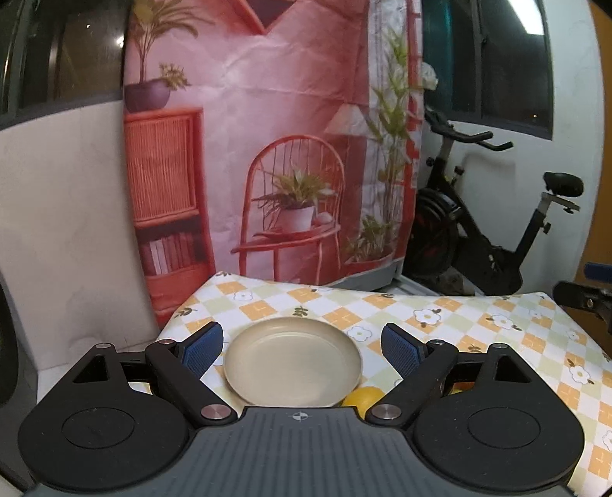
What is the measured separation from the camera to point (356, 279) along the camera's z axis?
1.33 metres

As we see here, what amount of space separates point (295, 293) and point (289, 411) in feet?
1.81

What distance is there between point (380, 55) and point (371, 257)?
917mm

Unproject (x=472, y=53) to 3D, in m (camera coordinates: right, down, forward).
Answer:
(1.072, -1.260, 1.309)

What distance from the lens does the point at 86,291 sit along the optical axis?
0.87m

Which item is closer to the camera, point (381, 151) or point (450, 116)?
point (381, 151)

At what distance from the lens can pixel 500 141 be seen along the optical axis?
1241mm

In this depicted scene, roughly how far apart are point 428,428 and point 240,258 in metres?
0.91

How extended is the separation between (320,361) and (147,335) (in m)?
0.99

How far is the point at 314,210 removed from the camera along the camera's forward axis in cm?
104.3

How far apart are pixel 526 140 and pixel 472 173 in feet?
1.32

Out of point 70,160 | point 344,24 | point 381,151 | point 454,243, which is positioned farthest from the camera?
point 454,243

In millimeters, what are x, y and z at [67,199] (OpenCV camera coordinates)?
(-824, -179, 741)

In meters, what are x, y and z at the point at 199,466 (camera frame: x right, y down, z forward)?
(-0.020, 0.041, 0.040)

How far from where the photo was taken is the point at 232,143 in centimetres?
77.2

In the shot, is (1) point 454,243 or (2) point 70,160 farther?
(1) point 454,243

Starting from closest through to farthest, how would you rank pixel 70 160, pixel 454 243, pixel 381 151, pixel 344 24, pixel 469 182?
pixel 70 160, pixel 344 24, pixel 381 151, pixel 454 243, pixel 469 182

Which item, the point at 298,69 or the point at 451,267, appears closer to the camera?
the point at 298,69

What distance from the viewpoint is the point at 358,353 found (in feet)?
1.32

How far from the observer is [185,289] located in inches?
32.40

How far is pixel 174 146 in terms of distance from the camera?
2.208ft

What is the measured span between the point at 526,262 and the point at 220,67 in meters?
1.67

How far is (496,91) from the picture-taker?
126.2 centimetres
